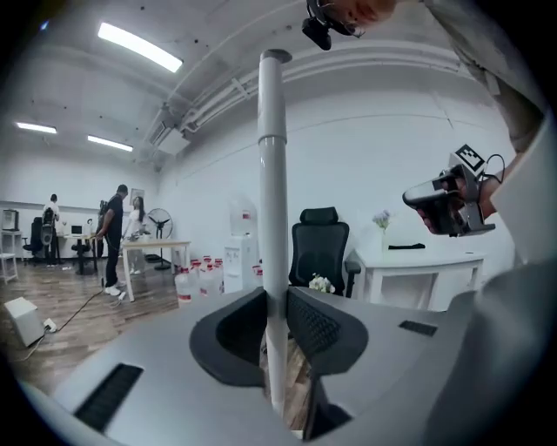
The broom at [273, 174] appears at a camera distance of 10.0 cm.
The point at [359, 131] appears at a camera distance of 105.7 cm.
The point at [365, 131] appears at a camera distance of 103.3 cm.
